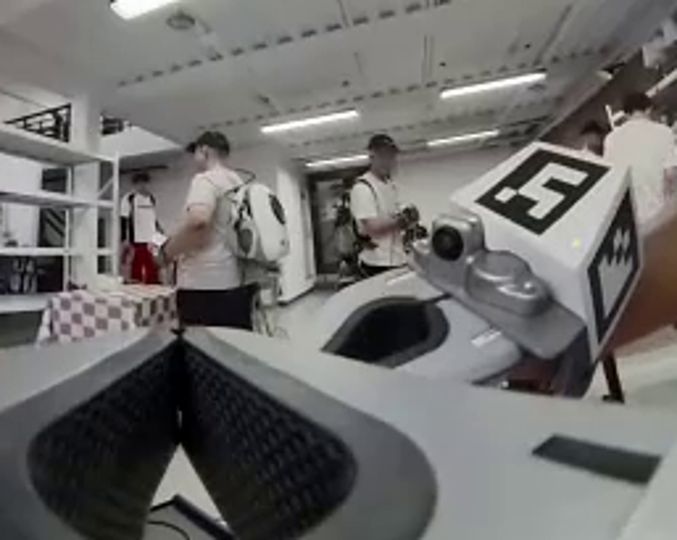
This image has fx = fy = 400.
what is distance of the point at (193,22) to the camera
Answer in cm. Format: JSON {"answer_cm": 229.6}
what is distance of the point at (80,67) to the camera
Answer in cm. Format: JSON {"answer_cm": 314.9}
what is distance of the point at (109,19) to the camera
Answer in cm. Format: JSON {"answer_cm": 244.7}
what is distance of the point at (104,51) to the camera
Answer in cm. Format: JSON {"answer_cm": 293.7}
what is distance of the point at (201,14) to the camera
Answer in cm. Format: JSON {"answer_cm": 270.7}
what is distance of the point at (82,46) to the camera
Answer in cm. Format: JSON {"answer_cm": 276.0}
